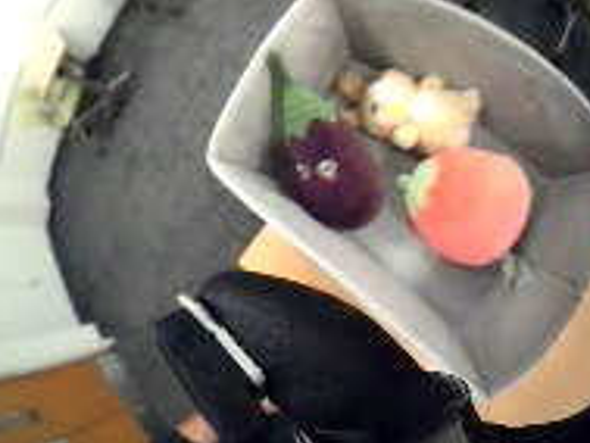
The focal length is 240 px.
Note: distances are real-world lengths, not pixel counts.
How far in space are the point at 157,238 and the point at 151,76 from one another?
1.292 metres

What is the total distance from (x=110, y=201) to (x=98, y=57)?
1758 mm

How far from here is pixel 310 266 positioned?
382 mm

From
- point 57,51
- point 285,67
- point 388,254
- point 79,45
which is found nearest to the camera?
point 285,67

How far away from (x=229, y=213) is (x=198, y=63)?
1.035 m

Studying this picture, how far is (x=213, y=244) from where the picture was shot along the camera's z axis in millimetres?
1361

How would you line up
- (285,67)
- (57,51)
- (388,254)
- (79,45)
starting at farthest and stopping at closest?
1. (79,45)
2. (57,51)
3. (388,254)
4. (285,67)

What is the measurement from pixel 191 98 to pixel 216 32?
1.631 ft

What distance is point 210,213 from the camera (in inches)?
53.19

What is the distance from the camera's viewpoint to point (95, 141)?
1.681 m

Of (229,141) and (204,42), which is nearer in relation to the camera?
(229,141)

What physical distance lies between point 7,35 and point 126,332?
3.009 metres

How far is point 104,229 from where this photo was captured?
172.3 cm

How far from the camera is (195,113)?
1.325 metres

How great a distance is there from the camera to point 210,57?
124.8 cm

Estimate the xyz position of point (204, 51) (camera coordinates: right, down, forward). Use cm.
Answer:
(-54.2, -112.0, 125.5)

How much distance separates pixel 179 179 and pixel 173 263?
1.863 feet

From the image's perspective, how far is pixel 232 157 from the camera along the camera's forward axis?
267 mm

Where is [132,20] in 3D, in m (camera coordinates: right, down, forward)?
(-1.489, -1.963, 1.441)

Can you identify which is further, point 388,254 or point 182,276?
point 182,276

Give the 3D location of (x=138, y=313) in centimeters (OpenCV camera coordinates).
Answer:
(-113.7, 80.3, 163.5)

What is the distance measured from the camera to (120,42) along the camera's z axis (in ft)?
4.972
